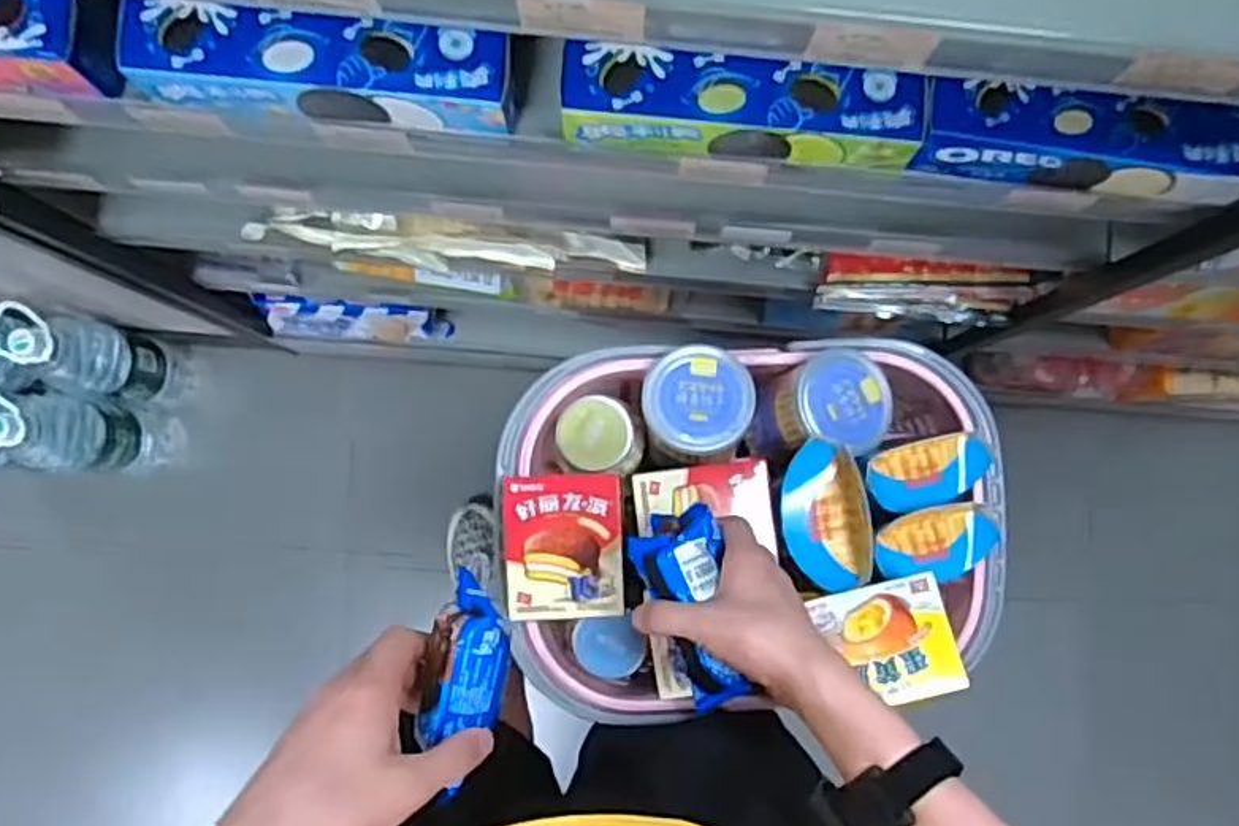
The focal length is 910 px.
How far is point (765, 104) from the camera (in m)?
0.525
